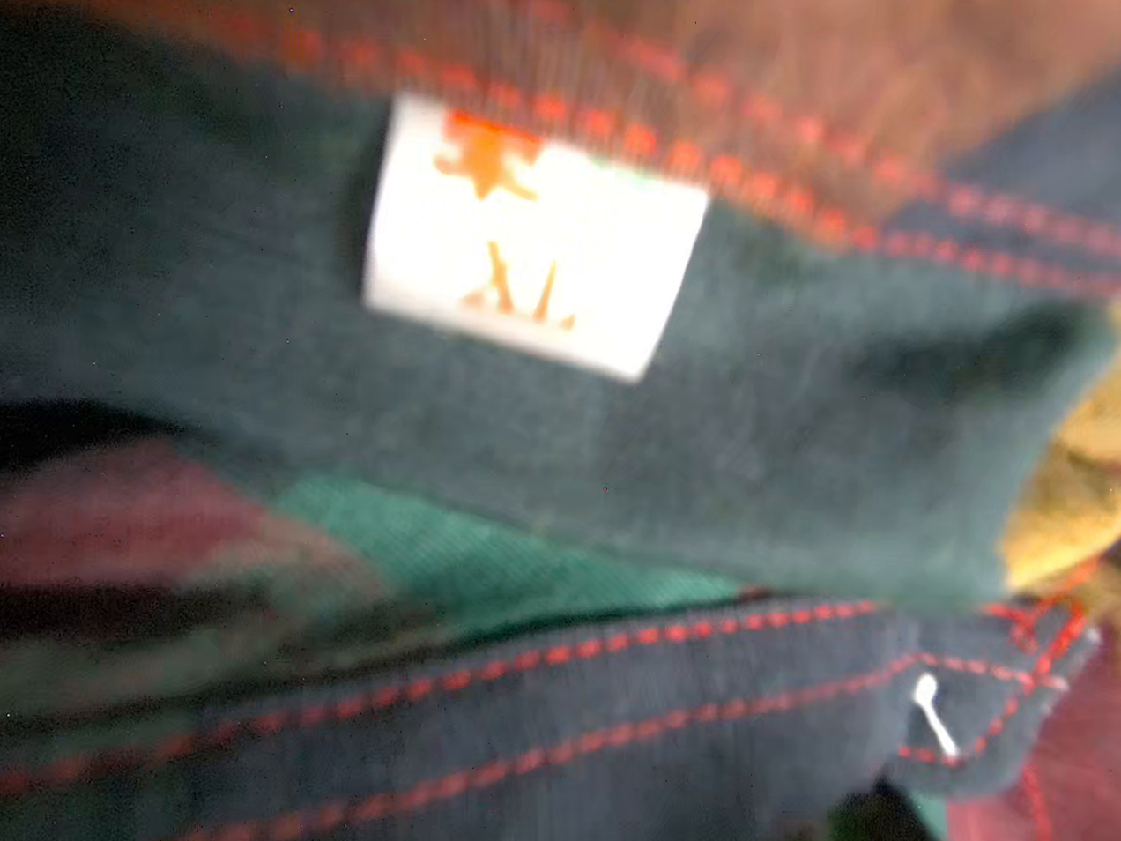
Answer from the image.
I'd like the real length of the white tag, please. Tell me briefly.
The longest measurement of the white tag is around 3.0 cm.
